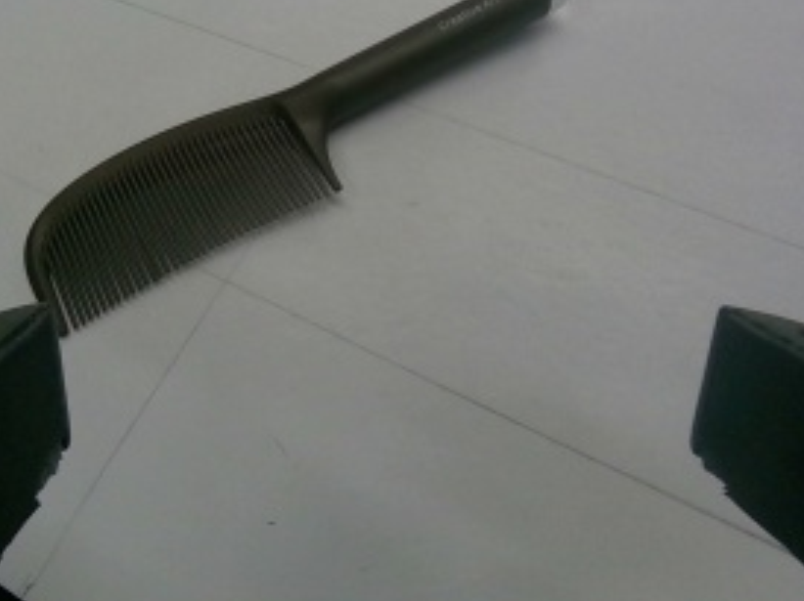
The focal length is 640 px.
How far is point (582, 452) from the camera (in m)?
0.181
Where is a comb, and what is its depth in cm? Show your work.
Position in the image: (198, 197)
Opposite edges: (279, 92), (333, 196)
Size in pixels = sqrt((333 - 279)**2 + (196 - 92)**2) = 117 px
Physical size ~ 4.2 cm
Distance = focal length * physical size / size in pixels = 640 * 4.2 / 117 = 23.0 cm
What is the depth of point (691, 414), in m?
0.183
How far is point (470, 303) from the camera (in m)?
0.202
